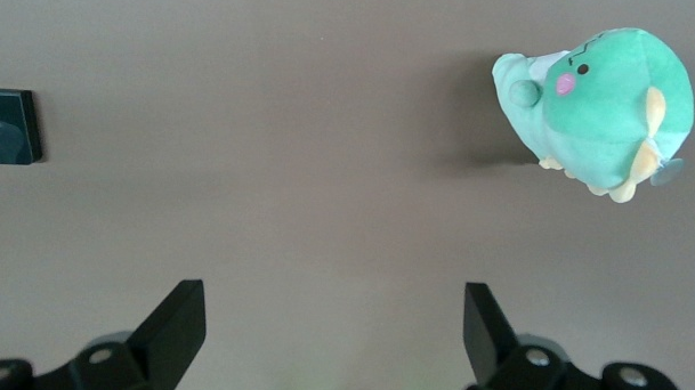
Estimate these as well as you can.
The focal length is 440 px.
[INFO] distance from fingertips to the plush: 0.248 meters
